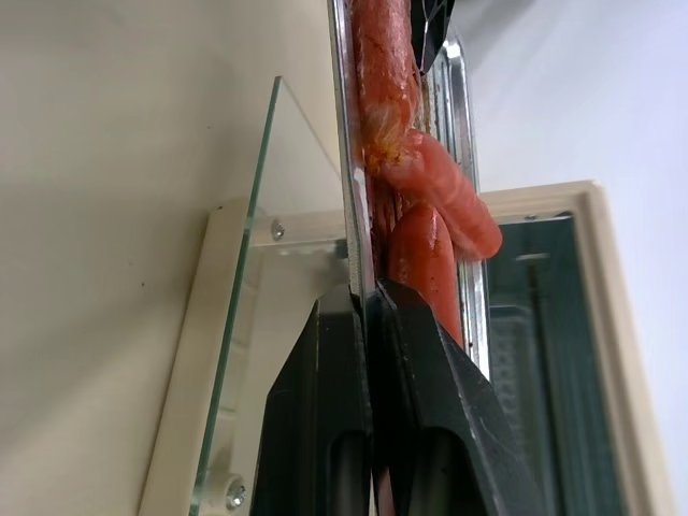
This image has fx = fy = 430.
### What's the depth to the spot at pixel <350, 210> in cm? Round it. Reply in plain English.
Looks like 9 cm.

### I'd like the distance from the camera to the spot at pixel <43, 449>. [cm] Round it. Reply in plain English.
Maybe 12 cm.

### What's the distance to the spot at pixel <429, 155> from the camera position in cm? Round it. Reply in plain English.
It's about 10 cm away.

